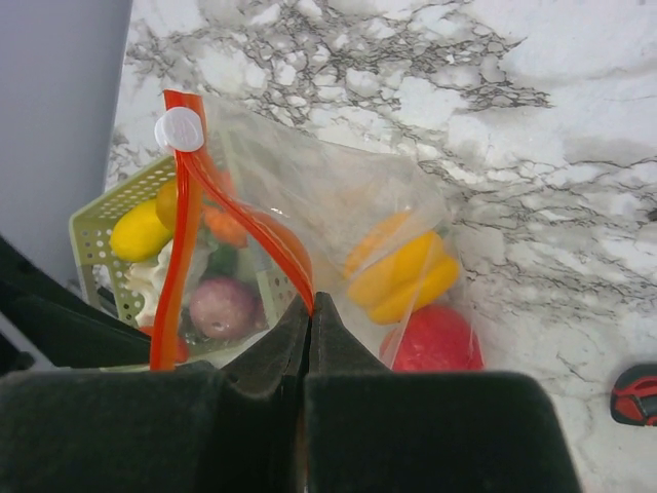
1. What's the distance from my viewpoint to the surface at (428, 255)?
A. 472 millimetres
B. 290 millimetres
B.
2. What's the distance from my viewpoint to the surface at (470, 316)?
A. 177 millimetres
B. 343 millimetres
B.
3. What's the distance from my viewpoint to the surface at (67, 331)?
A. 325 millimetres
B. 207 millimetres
B.
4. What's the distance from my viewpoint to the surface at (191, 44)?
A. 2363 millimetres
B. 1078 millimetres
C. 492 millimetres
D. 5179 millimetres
C.
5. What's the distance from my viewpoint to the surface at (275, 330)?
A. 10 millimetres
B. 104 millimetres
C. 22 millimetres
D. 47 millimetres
B.
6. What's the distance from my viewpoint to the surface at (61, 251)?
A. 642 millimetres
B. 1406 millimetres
A.
